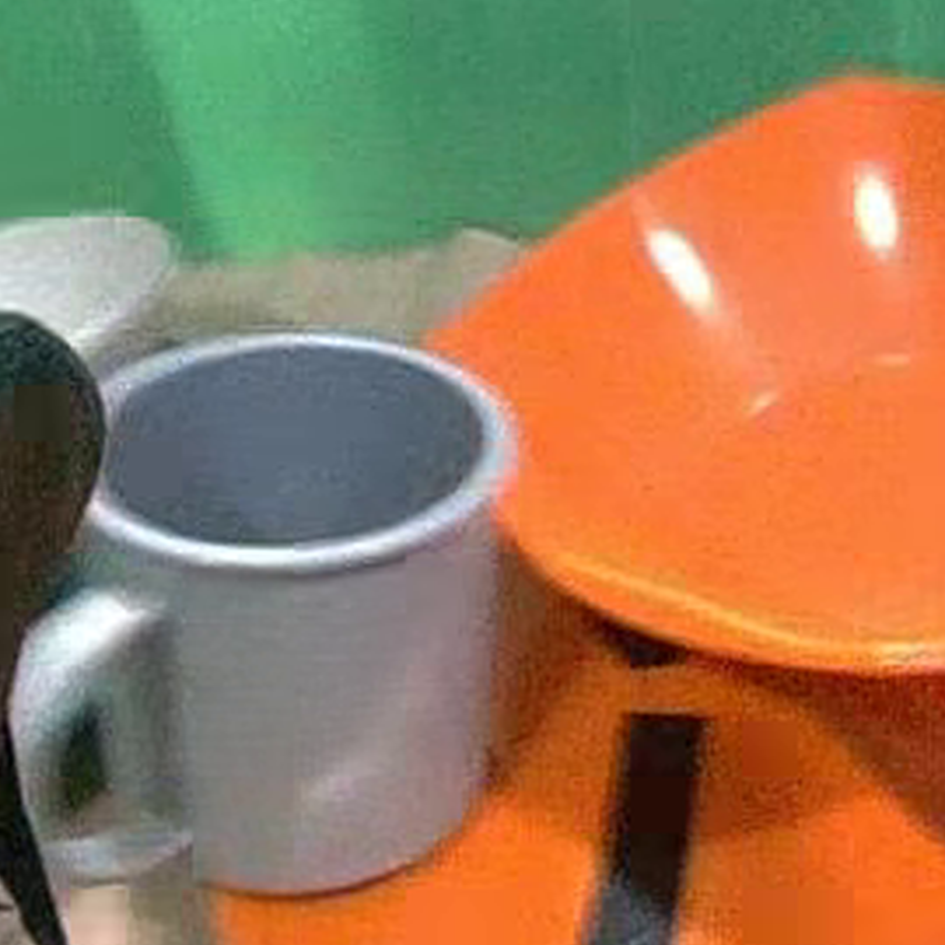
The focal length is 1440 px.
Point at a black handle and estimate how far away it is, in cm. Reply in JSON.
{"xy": [624, 890], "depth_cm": 25.6}
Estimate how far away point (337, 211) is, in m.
0.50
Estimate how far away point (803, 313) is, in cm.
36.0
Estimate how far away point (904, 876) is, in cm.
24.7
